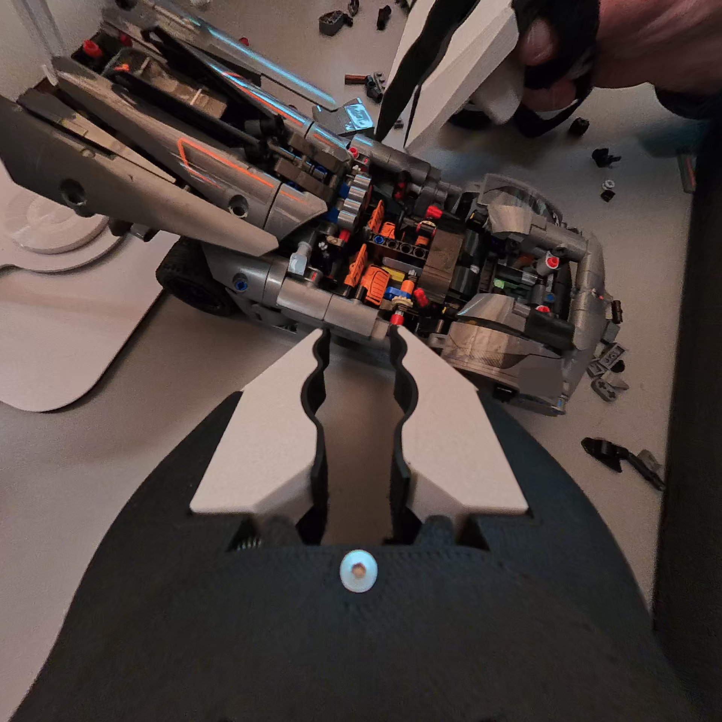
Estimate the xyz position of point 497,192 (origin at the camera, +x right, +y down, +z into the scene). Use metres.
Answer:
(0.078, -0.096, 0.173)

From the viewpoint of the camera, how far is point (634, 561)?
6.45 inches

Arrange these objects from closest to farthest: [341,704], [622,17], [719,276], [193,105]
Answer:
[341,704] < [193,105] < [622,17] < [719,276]

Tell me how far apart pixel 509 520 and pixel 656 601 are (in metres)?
0.18

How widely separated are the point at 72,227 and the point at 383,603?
0.879 ft

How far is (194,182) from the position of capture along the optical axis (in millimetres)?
127

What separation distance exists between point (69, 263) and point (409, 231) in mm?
212

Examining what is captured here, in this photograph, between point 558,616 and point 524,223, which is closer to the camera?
point 558,616

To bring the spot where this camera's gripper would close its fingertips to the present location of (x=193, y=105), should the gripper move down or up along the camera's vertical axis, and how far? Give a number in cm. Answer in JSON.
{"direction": "up", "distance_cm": 9.0}

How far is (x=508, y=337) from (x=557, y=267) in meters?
0.07

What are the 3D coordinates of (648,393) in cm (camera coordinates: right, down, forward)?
(18.3, 2.1, 19.3)

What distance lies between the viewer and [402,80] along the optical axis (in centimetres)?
17.0

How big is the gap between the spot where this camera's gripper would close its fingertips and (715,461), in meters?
0.21

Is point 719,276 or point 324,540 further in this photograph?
point 719,276

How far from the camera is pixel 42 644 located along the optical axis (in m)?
0.14

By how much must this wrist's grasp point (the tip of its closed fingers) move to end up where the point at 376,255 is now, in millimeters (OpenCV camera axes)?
(9, -47, 29)

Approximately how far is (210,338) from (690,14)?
0.32m

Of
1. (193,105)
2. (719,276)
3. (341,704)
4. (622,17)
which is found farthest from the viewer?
(719,276)

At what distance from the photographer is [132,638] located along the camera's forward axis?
0.139 ft

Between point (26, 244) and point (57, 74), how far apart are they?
0.13 meters

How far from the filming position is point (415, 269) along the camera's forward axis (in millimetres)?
177

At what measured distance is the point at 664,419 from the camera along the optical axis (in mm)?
188

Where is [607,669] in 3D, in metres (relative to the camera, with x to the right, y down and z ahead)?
(0.032, 0.040, 0.040)

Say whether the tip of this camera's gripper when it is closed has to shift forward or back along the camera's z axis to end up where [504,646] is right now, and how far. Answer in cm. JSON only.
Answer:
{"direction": "back", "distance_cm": 11.0}

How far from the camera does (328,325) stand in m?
0.15

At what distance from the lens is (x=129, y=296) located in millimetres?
191

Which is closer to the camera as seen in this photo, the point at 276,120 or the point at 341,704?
the point at 341,704
